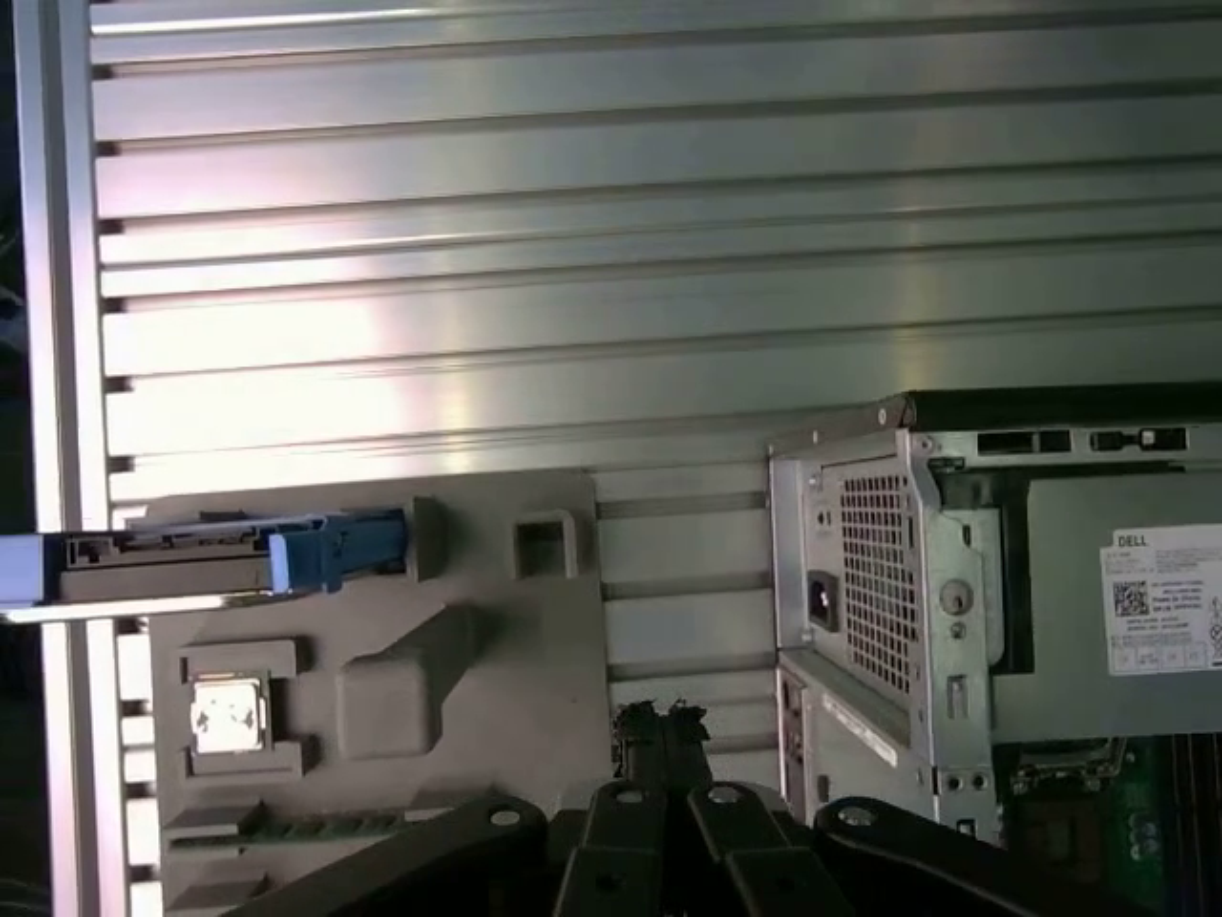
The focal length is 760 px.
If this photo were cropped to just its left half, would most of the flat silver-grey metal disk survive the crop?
yes
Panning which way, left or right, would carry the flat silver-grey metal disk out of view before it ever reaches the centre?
right
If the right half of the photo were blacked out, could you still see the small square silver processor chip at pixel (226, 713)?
yes
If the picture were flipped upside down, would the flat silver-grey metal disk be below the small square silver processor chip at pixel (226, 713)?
yes
